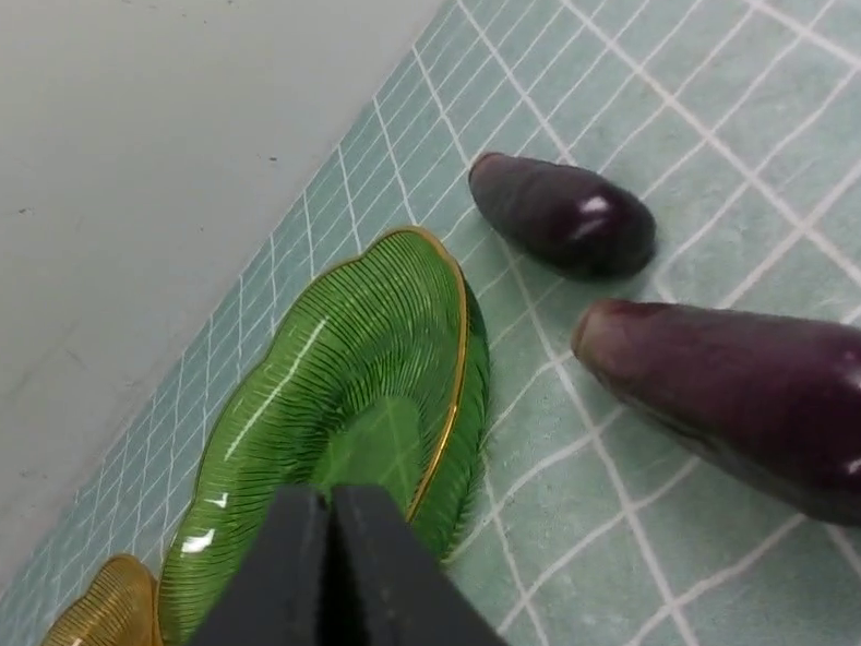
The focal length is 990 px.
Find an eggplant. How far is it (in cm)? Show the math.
Pixel: (814, 406)
Edges: (761, 489), (786, 317)
Apparent size = √((786 - 761)² + (489 - 317)²) = 174 px
Actual size ≈ 4.2 cm
Depth = focal length × actual size / apparent size = 990 × 4.2 / 174 = 23.9 cm
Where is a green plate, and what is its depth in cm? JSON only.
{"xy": [358, 406], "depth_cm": 51.8}
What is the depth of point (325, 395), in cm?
54.2
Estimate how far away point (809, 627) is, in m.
0.243
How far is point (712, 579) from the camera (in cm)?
27.5
